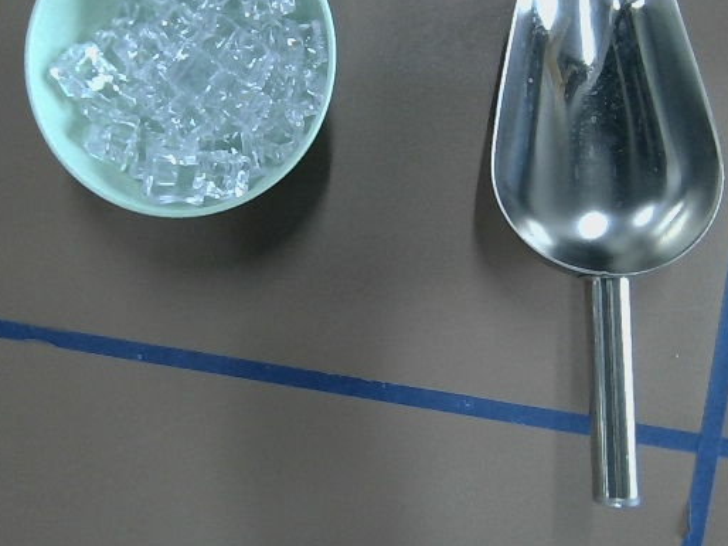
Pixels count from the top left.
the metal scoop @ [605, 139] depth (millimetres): 299
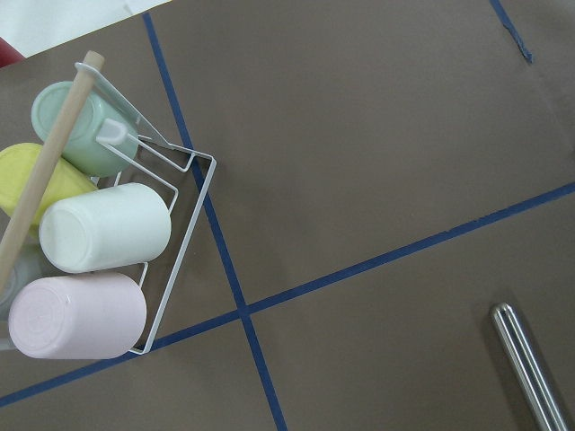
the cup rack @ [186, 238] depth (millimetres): 468
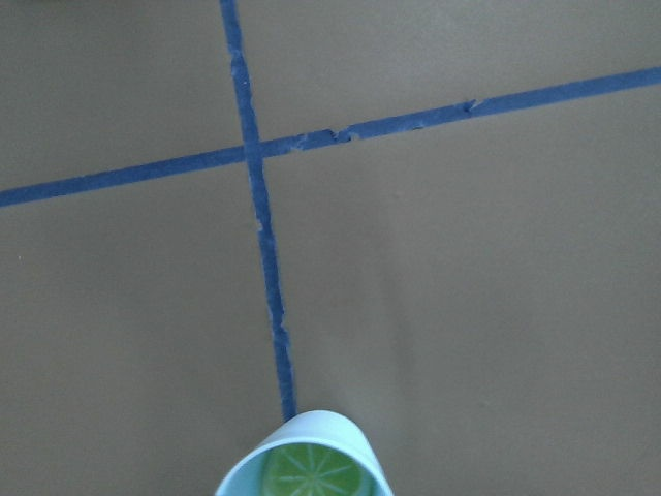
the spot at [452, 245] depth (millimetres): 274
